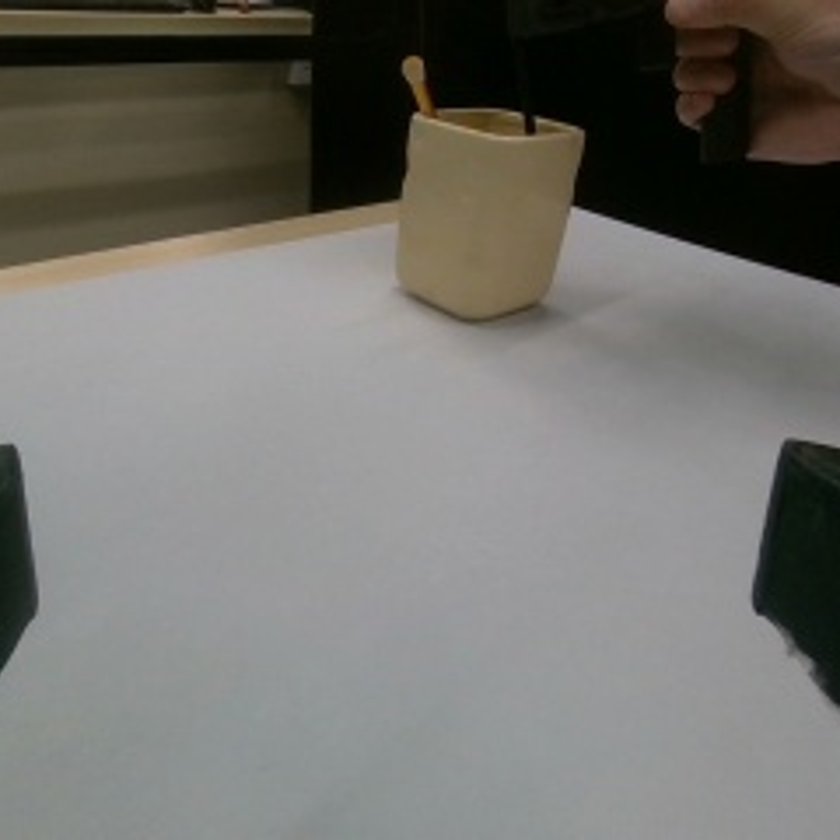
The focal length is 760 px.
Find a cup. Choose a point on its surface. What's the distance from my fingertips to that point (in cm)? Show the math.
Where the fingertips would meet: pixel (384, 471), depth ≈ 11.4 cm
Cup: pixel (491, 173), depth ≈ 41.4 cm
Ahead = object depth − fingertip depth = 41.4 − 11.4 = 30.0 cm
Right of the fingertips ≈ 8.4 cm
Down from the fingertips ≈ -14.3 cm
Distance = √(ahead² + right² + down²) = √(30.0² + 8.4² + (-14.3)²) = 34.3 cm
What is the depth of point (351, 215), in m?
0.715
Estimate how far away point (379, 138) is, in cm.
147.4
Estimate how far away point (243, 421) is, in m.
0.349
